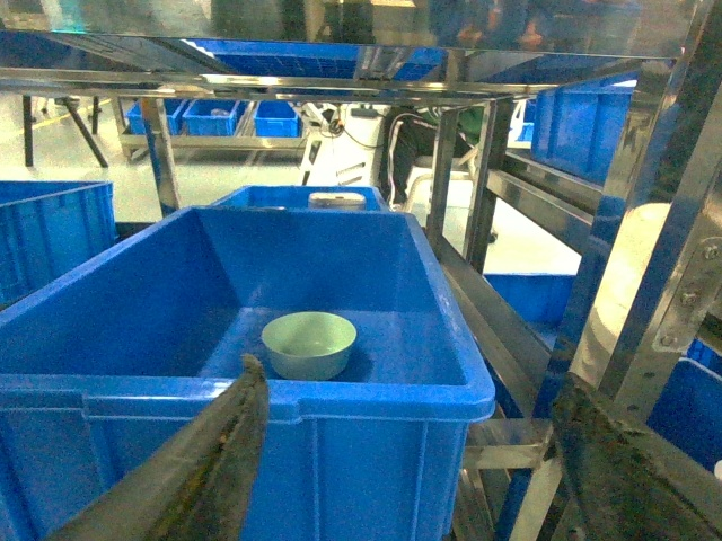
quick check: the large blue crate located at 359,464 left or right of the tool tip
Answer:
left
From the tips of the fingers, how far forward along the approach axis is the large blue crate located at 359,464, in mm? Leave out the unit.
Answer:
111
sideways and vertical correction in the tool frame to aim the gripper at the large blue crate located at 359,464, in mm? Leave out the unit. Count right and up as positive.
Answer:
(-19, -174)
